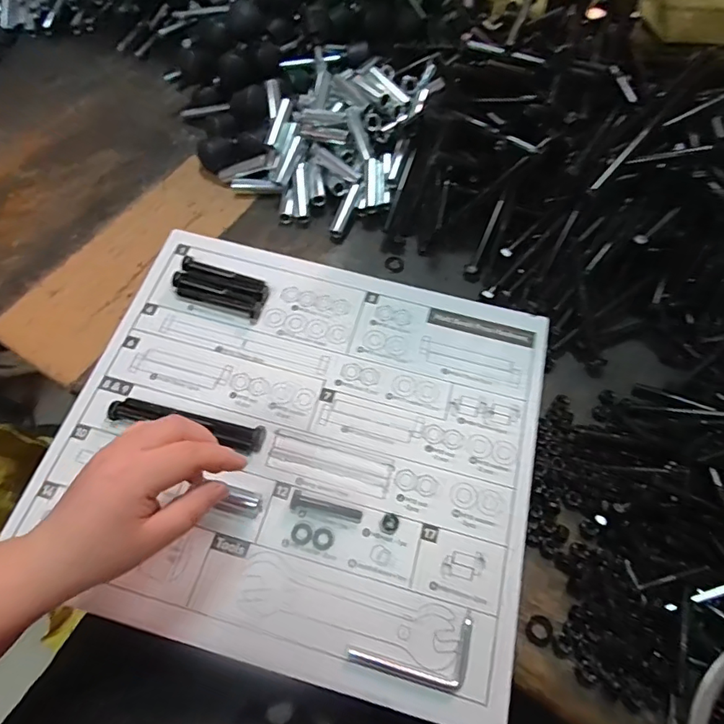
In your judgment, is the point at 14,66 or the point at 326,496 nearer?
the point at 326,496

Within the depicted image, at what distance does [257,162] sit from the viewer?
54.2 cm

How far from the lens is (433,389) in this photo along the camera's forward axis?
436 millimetres

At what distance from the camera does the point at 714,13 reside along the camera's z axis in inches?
19.23

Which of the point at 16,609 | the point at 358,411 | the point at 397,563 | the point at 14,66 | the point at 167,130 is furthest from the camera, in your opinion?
the point at 14,66

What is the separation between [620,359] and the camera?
465 millimetres

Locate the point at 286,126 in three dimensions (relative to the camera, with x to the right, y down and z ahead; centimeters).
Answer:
(-8.2, -25.5, 53.7)

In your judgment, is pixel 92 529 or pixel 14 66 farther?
pixel 14 66

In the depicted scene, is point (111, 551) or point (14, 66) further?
point (14, 66)

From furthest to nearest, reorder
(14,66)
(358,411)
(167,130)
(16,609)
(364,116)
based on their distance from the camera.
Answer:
(14,66) > (167,130) > (364,116) > (358,411) > (16,609)

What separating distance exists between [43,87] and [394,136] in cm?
47.1

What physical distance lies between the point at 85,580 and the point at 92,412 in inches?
7.29

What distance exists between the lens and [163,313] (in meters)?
0.46

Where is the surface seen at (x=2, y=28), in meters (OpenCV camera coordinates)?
(-0.492, -0.456, 0.681)

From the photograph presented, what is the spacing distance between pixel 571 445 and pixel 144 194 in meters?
0.51

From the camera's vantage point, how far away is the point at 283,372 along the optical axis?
43.9 centimetres

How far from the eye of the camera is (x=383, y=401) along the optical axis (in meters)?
0.43

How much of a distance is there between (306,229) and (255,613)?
1.195 ft

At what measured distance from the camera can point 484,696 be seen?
331 mm

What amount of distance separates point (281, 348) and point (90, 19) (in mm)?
603

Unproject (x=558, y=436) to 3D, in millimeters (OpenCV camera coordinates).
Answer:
(168, 64, 424)

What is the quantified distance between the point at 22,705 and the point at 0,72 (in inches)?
28.34

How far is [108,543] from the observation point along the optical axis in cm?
27.0
